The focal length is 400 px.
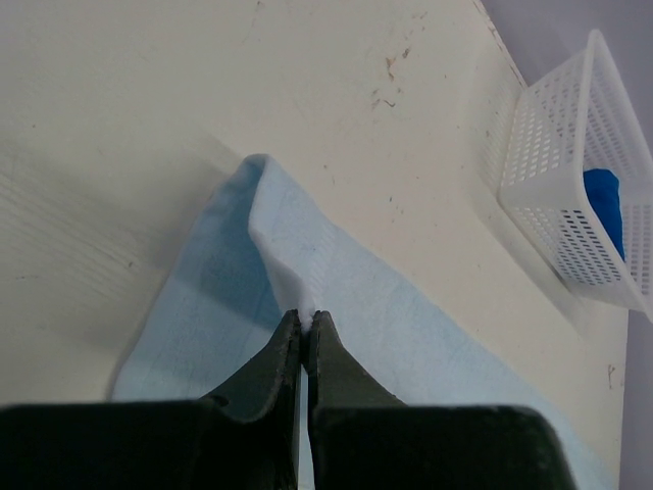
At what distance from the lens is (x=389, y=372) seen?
1.095ft

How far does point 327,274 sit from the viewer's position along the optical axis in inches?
11.84

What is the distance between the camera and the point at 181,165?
0.234m

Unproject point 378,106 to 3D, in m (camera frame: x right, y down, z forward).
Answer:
(0.040, -0.127, 0.356)

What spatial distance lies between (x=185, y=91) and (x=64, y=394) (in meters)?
0.177

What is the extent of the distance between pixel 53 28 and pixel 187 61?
0.221 feet

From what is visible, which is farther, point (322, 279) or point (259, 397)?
point (322, 279)

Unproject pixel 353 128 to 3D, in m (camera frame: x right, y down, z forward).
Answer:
(0.017, -0.100, 0.332)

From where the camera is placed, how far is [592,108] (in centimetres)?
56.2

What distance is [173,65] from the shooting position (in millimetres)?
236

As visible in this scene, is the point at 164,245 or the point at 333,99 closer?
the point at 164,245

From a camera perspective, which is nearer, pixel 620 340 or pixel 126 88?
pixel 126 88

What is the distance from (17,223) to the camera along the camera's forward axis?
0.594 ft

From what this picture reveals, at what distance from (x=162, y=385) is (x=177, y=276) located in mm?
59

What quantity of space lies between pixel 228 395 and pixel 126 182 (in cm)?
17.9

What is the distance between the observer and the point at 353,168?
32.8 cm

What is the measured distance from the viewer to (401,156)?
372mm

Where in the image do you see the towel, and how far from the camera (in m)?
(306, 255), 0.291 m
